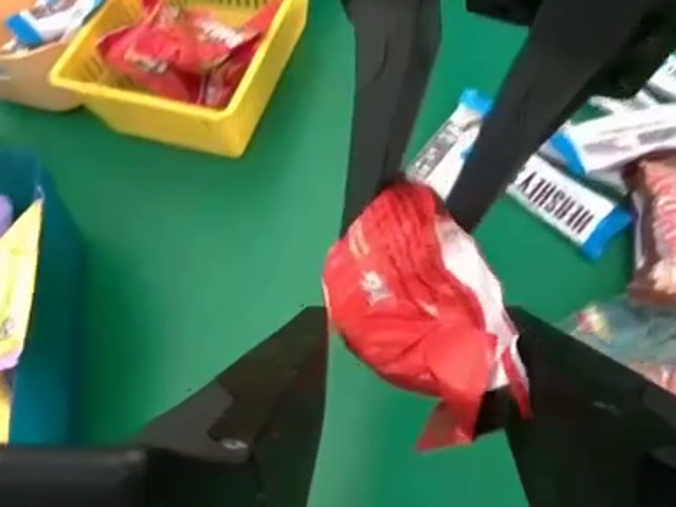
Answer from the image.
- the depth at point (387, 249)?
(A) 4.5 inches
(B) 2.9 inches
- A
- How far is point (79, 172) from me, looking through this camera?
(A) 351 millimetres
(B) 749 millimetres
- A
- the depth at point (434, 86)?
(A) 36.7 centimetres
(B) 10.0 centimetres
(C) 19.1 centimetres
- A
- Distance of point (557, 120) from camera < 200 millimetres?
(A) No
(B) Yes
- B
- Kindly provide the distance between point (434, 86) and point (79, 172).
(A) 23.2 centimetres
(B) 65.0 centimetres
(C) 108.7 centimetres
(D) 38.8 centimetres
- A
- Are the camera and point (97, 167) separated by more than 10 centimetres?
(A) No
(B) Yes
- B
